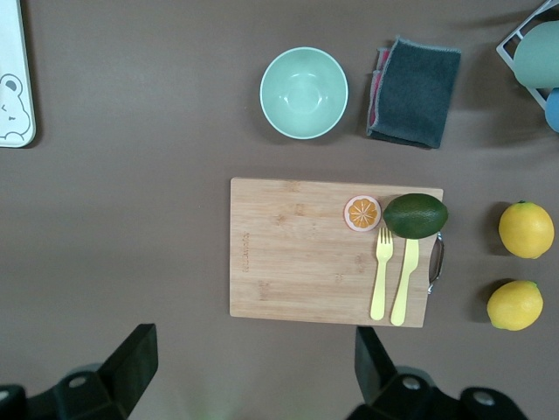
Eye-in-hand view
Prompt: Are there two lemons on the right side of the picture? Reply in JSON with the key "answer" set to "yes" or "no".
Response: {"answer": "yes"}

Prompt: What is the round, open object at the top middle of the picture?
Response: It is a mint green bowl.

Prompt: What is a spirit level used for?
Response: A spirit level is used to check whether a surface is perfectly horizontal or vertical.

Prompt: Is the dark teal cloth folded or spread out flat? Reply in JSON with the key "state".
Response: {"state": "folded"}

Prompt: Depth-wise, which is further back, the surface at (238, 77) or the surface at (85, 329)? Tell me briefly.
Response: The surface at (85, 329) is further.

